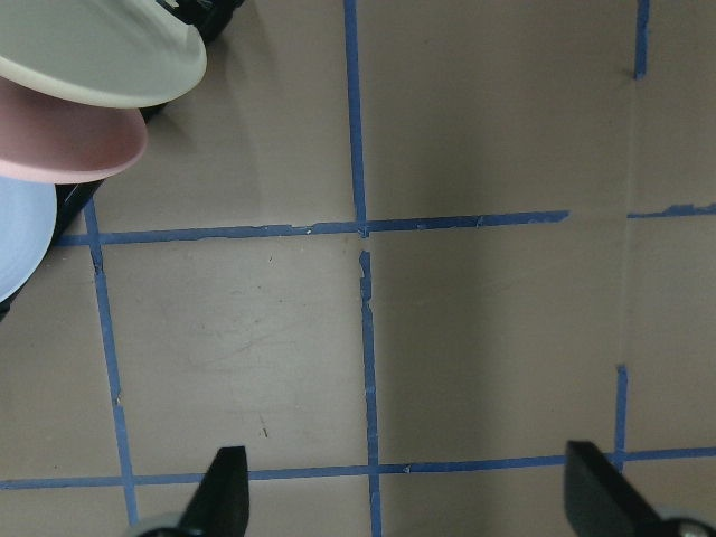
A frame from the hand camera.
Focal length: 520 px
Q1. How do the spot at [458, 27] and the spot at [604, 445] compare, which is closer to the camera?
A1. spot at [458, 27]

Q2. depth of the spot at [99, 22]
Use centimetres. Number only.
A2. 35.5

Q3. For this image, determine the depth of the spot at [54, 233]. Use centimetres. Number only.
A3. 45.6

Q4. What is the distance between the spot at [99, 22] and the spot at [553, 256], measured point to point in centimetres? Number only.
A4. 40.5

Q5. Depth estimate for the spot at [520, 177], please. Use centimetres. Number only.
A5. 45.9

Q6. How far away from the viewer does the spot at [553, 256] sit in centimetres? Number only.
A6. 47.2

